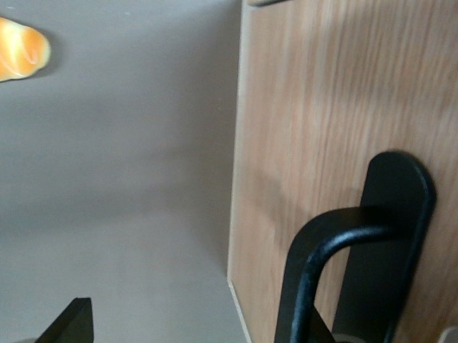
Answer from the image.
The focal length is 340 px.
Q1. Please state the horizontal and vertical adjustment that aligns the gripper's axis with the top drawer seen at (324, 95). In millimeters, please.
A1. 73 mm to the right; 93 mm up.

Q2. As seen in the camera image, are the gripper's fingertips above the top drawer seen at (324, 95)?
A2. No.

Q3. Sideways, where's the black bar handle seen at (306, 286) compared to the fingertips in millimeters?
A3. 46 mm to the right.

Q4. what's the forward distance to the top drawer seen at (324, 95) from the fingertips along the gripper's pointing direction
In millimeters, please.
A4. 35 mm.

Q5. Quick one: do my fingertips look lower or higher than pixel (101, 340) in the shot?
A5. Higher.

